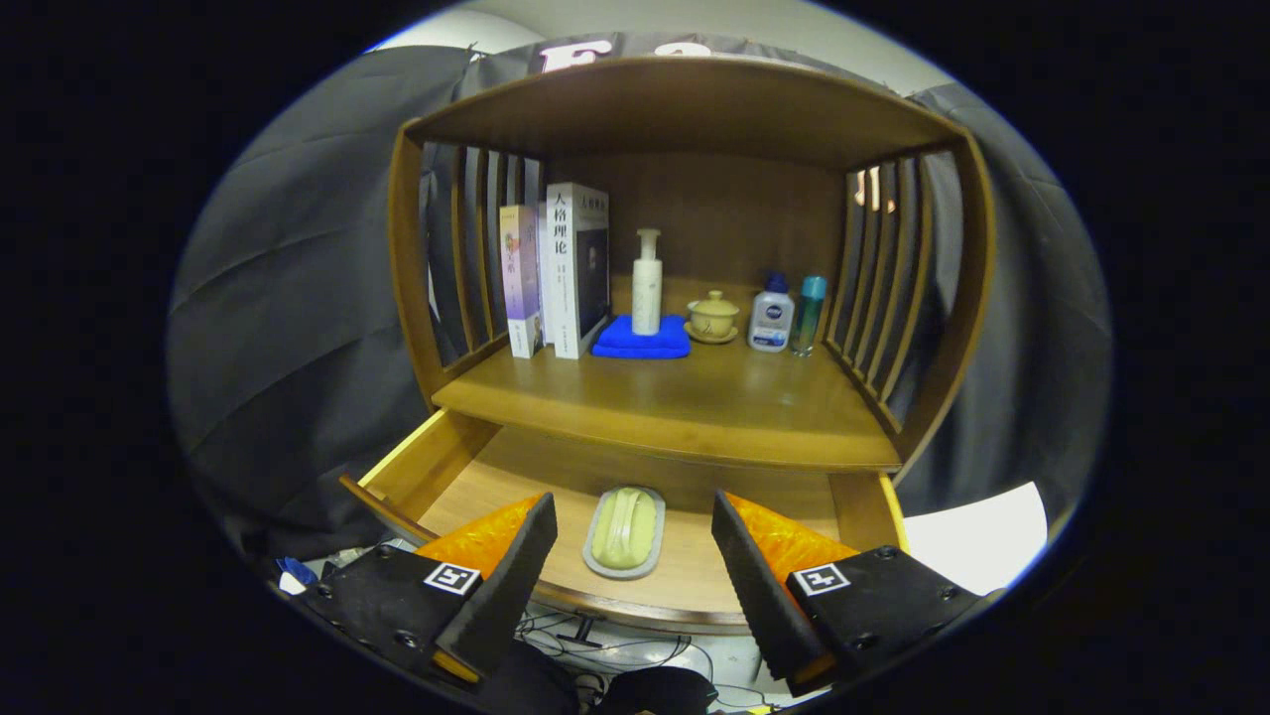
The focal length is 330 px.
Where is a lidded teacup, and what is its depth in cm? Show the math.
Pixel: (712, 316)
Opposite edges: (689, 315), (737, 319)
Apparent span = √((737 - 689)² + (319 - 315)²) = 48 px
Actual span ≈ 7.4 cm
Depth = focal length × actual span / apparent span = 330 × 7.4 / 48 = 50.9 cm
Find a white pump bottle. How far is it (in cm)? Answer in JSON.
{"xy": [647, 283], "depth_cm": 45.9}
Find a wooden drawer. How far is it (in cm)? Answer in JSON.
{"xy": [437, 462], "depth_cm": 31.4}
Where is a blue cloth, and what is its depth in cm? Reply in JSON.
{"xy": [641, 340], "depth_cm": 44.8}
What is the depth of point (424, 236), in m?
0.712
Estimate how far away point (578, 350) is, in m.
0.441
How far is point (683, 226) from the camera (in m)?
0.498
